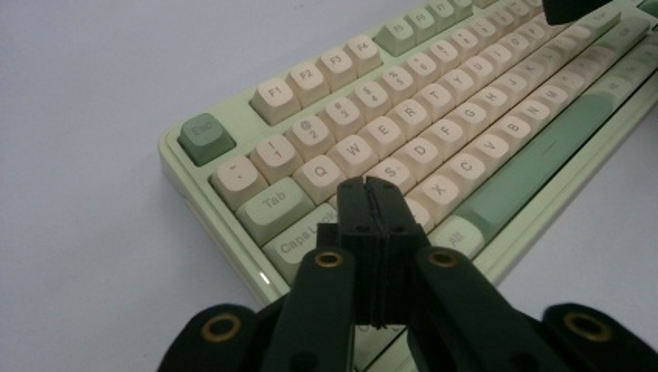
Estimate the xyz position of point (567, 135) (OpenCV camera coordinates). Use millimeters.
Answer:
(116, -25, 163)

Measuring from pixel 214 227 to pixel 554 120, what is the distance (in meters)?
0.176

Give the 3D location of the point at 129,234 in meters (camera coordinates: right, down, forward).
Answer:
(-0.094, 0.023, 0.157)

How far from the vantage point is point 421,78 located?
0.176 m

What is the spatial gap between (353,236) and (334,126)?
90 millimetres

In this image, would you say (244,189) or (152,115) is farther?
(152,115)

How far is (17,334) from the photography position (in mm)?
132

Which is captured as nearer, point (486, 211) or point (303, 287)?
point (303, 287)

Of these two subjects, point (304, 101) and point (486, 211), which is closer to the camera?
point (486, 211)

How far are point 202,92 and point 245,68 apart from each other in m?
0.034

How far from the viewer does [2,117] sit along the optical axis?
195 mm

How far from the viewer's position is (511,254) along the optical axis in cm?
13.4

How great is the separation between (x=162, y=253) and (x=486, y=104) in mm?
172

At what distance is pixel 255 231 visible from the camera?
0.129m

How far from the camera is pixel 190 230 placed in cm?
15.9

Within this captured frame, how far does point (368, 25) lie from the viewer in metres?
0.258

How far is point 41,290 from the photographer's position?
0.465ft
